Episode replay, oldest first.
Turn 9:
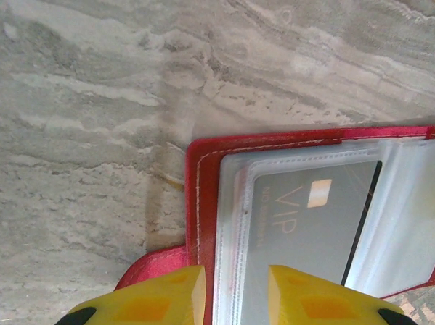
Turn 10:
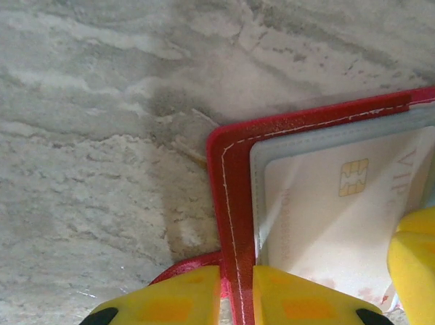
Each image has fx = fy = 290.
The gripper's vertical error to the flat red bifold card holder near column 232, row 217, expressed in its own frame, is 2.7 cm up.
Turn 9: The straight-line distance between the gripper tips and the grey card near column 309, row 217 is 3.9 cm.
